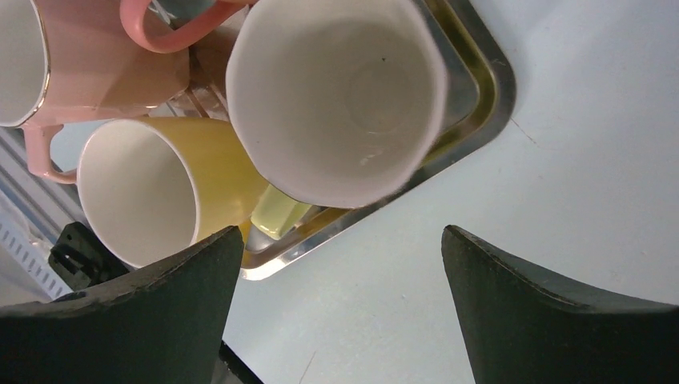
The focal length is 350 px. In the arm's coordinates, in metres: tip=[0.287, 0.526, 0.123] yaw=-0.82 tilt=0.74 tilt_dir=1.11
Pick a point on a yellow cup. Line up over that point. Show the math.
Yellow cup: pixel (173, 186)
Spot straight below the gripper: (386, 190)
Gap right in the picture ≈ -0.128 m
Gap up in the picture ≈ 0.006 m
Picture right, in the arm's axes = (cos(yaw), sin(yaw)) = (cos(-0.82), sin(-0.82)) = (0.682, -0.731)
Picture up, in the arm's axes = (-sin(yaw), cos(yaw)) = (0.731, 0.682)
Move = gap right * picture right + gap up * picture up = -0.128 * (0.682, -0.731) + 0.006 * (0.731, 0.682) = (-0.083, 0.098) m
Goal = tip + move = (0.287, 0.526) + (-0.083, 0.098) = (0.204, 0.624) m
Distance to move = sqrt((-0.083)^2 + 0.098^2) = 0.128 m
Already lined up (within 0.02 m)? 0.128 >= 0.02, so no
